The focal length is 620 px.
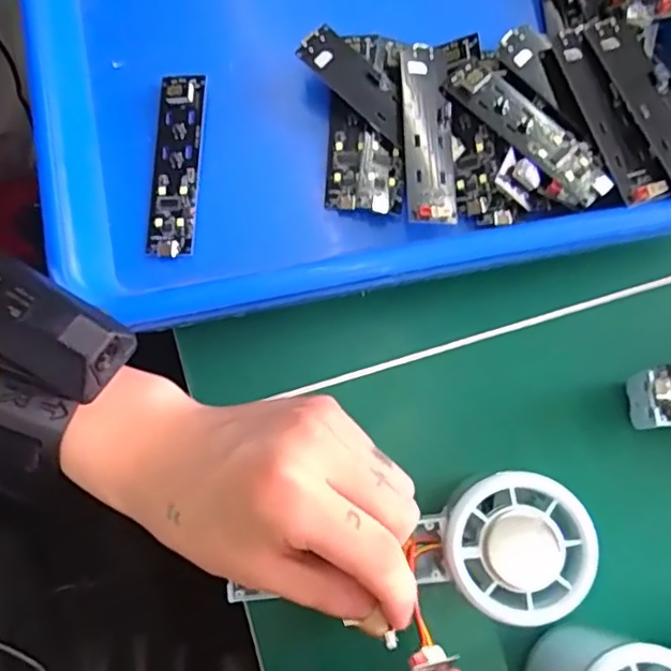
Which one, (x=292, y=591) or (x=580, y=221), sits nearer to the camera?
(x=292, y=591)

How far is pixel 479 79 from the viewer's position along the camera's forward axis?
29.9cm

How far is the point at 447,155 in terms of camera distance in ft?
0.989

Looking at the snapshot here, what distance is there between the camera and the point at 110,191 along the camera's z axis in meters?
0.300

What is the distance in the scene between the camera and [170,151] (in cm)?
30.5

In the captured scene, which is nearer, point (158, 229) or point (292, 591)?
point (292, 591)

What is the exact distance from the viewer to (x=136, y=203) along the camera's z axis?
0.300 metres

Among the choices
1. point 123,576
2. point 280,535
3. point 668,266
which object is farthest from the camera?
point 123,576

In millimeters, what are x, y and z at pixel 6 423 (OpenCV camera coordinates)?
(-130, 35, 246)

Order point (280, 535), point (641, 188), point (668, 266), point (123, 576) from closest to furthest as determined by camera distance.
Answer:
1. point (280, 535)
2. point (641, 188)
3. point (668, 266)
4. point (123, 576)

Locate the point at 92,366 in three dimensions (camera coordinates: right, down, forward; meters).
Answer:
(-0.086, 0.011, 0.221)

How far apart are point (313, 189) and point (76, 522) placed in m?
0.233

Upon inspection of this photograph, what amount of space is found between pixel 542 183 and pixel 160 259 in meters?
0.184

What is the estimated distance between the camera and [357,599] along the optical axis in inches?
9.34

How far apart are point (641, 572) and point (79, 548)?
30.4 cm

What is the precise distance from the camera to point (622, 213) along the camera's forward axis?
0.284m

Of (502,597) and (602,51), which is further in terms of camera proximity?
(602,51)

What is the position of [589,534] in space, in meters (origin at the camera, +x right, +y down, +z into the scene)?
(0.100, 0.078, 0.246)

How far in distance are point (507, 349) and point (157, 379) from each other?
17.5 cm

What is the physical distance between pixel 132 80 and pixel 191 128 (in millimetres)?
44

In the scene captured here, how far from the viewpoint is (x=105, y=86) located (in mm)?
317

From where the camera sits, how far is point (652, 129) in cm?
28.8

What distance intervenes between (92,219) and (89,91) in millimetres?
71
